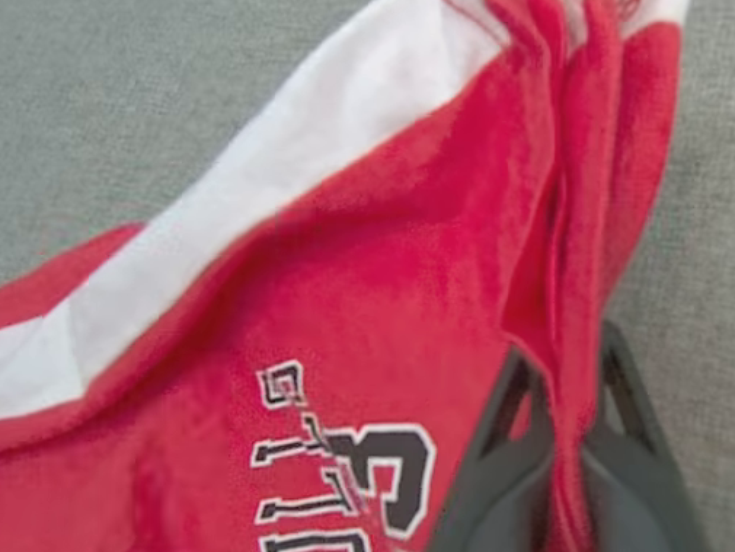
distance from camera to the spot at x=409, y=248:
0.160 m
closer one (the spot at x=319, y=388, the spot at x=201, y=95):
The spot at x=319, y=388
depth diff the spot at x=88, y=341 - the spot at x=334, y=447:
0.035 m
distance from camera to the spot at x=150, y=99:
0.263 m
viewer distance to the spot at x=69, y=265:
0.233 m
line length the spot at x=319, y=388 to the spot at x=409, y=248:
0.037 m
